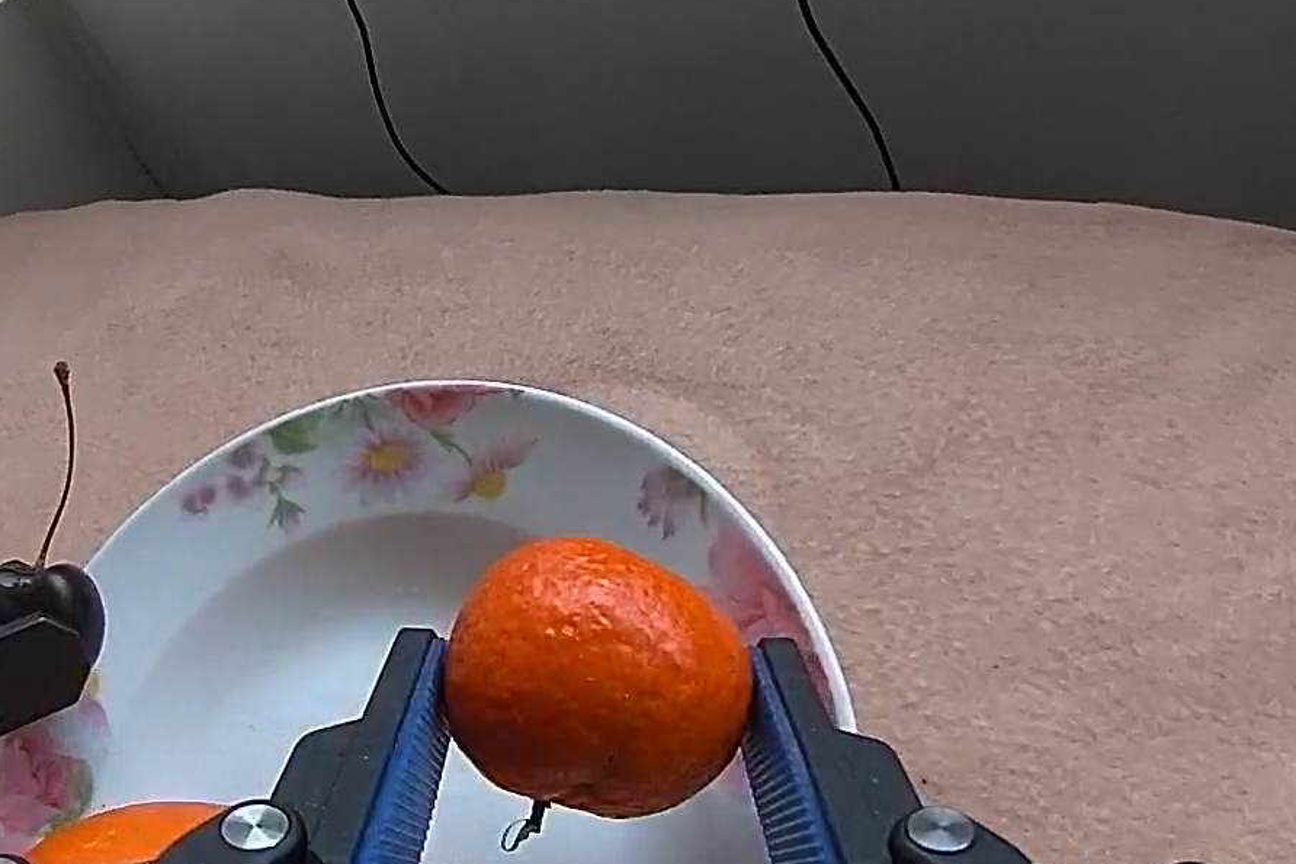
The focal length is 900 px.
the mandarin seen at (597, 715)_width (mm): 38
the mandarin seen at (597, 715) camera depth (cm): 10
